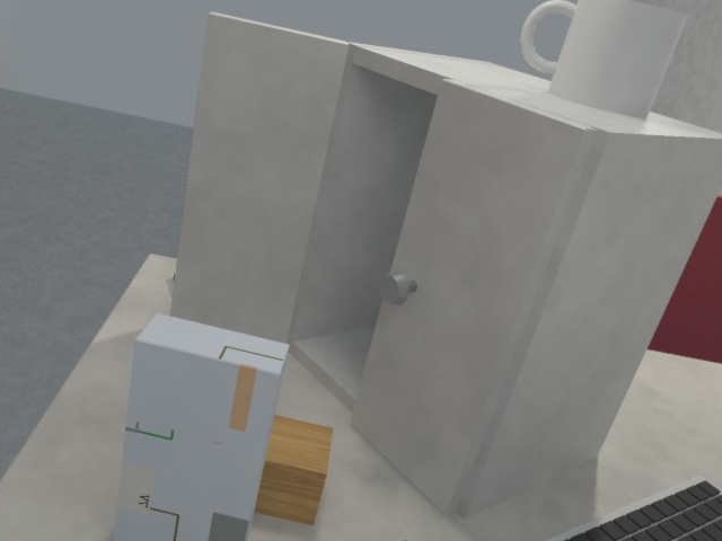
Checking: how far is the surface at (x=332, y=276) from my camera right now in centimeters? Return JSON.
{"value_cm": 73.5}
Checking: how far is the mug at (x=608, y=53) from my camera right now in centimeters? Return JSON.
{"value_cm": 54.7}
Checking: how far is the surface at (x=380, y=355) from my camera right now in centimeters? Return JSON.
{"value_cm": 61.2}
